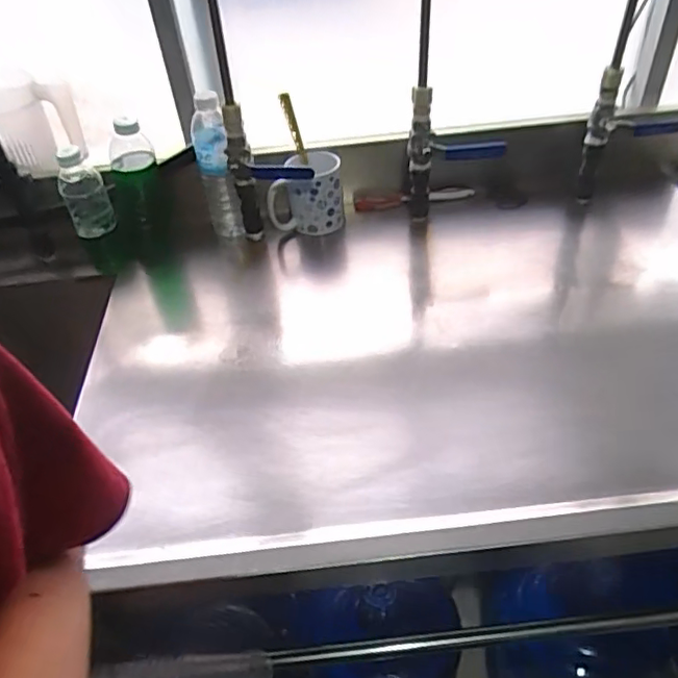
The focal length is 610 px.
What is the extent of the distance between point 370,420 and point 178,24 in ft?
2.29

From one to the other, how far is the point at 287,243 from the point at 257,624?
64.4 centimetres

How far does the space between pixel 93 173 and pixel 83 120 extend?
0.14m

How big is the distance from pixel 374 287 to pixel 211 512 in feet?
1.27

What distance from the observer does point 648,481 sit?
0.58 m

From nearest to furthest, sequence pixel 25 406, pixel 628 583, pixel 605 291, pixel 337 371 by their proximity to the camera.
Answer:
1. pixel 25 406
2. pixel 337 371
3. pixel 605 291
4. pixel 628 583

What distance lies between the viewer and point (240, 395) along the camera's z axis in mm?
705

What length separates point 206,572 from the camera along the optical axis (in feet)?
1.79

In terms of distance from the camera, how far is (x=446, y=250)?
2.770ft

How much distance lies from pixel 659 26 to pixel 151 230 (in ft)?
2.98

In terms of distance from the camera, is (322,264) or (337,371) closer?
(337,371)

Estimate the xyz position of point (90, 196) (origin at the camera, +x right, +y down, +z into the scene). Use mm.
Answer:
(-331, -190, 813)

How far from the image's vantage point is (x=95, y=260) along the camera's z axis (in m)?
0.88

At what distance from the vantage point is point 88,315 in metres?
0.87

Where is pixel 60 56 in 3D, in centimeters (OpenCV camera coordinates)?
(-39.7, -40.3, 87.4)

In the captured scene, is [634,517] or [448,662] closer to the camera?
[634,517]

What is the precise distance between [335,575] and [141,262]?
0.54m

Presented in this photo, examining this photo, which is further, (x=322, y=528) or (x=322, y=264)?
(x=322, y=264)

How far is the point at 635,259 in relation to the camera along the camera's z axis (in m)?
0.82

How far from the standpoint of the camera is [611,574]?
1044 mm

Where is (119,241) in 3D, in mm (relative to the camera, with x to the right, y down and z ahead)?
(-312, -139, 867)

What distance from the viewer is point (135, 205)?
855 mm

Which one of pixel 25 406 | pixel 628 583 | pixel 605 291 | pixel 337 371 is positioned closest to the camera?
pixel 25 406
